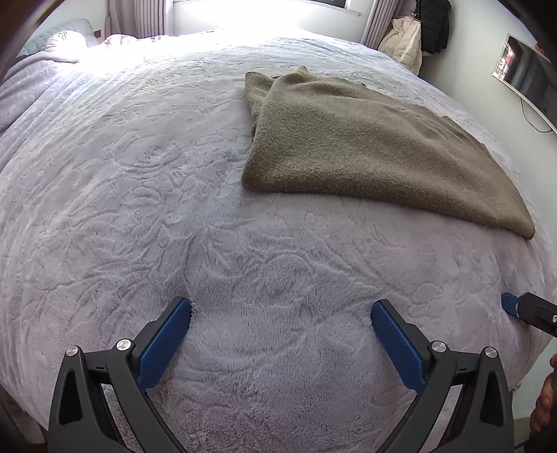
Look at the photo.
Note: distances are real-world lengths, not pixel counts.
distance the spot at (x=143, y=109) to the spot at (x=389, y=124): 12.1 inches
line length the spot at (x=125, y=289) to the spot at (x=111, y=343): 1.3 inches
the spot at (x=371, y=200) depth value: 5.6 inches
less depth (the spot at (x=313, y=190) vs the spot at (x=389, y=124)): The spot at (x=313, y=190)
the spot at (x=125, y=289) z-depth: 3.7 inches
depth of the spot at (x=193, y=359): 3.2 inches
